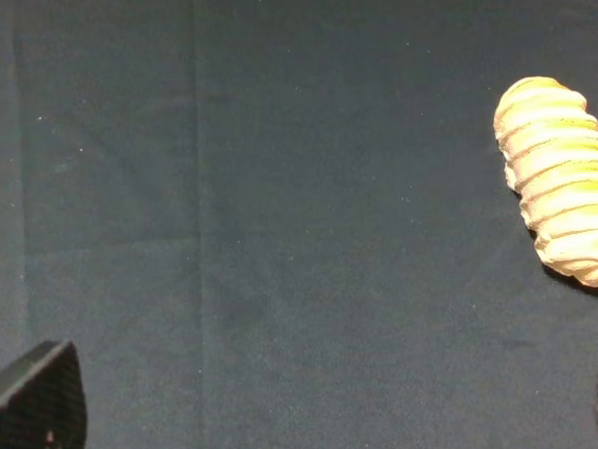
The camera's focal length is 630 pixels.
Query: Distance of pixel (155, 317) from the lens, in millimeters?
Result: approximately 360 millimeters
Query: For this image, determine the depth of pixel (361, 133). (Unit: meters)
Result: approximately 0.431 meters
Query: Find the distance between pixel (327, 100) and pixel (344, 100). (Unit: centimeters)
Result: approximately 1.2 centimeters
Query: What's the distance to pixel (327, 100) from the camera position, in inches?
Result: approximately 17.5 inches
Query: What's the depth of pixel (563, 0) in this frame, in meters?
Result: approximately 0.505 meters
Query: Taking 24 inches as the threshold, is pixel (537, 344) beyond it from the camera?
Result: no
